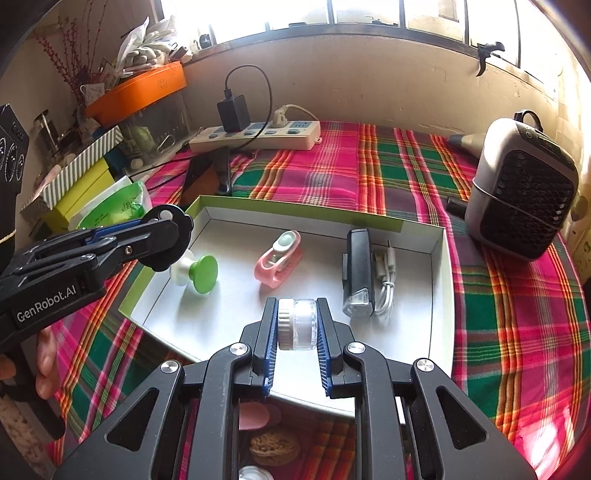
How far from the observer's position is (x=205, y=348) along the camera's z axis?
0.507 feet

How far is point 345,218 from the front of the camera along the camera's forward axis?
0.612 ft

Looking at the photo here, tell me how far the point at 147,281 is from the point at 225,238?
91 millimetres

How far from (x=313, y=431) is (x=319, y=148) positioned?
360 millimetres

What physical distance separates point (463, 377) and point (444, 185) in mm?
239

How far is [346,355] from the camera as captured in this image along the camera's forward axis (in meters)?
0.073

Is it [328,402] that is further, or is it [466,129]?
[466,129]

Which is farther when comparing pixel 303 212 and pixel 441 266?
pixel 303 212

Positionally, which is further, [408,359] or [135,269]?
[135,269]

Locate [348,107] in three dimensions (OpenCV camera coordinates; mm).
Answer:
(115, -296, 404)

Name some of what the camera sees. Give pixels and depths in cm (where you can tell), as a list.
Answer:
- white tray (438, 280): 15.2 cm
- small clear jar (297, 324)

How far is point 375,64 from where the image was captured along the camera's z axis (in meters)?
0.314

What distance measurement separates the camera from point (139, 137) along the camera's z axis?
14.92 inches

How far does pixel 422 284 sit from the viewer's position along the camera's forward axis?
0.539ft

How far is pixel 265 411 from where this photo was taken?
0.342 ft

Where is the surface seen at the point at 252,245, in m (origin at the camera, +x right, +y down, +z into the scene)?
(-0.040, -0.002, 0.215)

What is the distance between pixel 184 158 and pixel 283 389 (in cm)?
43.5

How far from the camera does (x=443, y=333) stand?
117 mm
